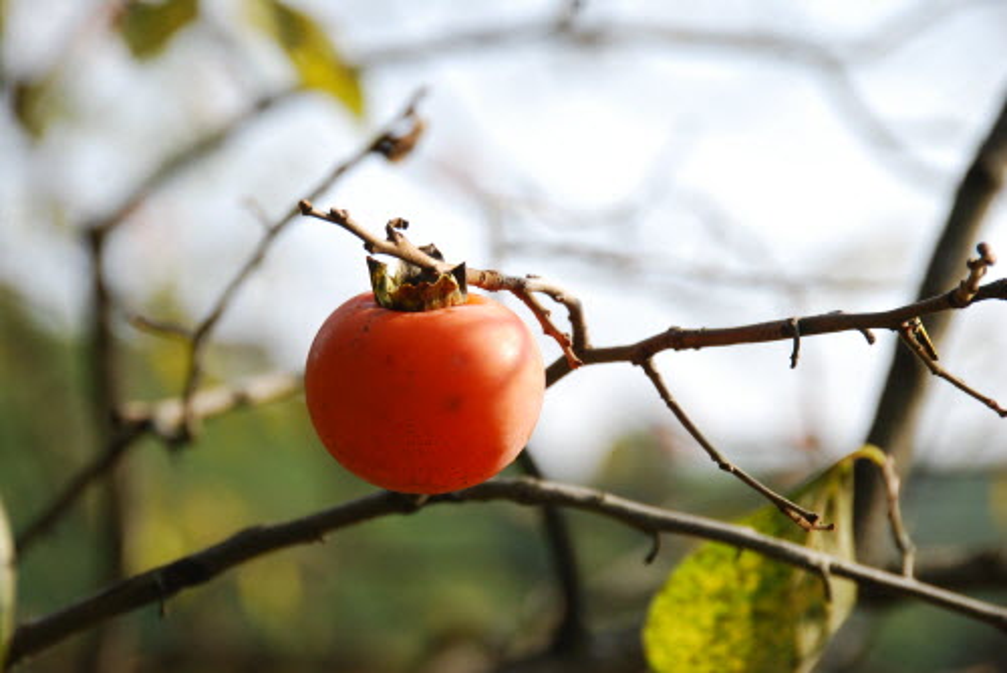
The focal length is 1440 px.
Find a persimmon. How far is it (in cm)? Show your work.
Pixel: (423, 385)
Opposite edges: (305, 379), (542, 393)
Apparent size = √((542 - 305)² + (393 - 379)²) = 237 px
Real size ≈ 6.6 cm
Depth = focal length · real size / apparent size = 1440 · 6.6 / 237 = 40.1 cm
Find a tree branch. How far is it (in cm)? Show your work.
Pixel: (726, 464)
Opposite edges: (641, 367), (830, 528)
Apparent size = √((830 - 641)² + (528 - 367)²) = 248 px
Real size ≈ 7.7 cm
Depth = focal length · real size / apparent size = 1440 · 7.7 / 248 = 44.7 cm
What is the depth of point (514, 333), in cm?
40.5
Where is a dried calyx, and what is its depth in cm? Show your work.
Pixel: (417, 285)
Opposite edges: (371, 281), (466, 289)
Apparent size = √((466 - 371)² + (289 - 281)²) = 95 px
Real size ≈ 2.7 cm
Depth = focal length · real size / apparent size = 1440 · 2.7 / 95 = 40.9 cm
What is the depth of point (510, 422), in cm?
40.2
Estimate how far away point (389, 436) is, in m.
0.395
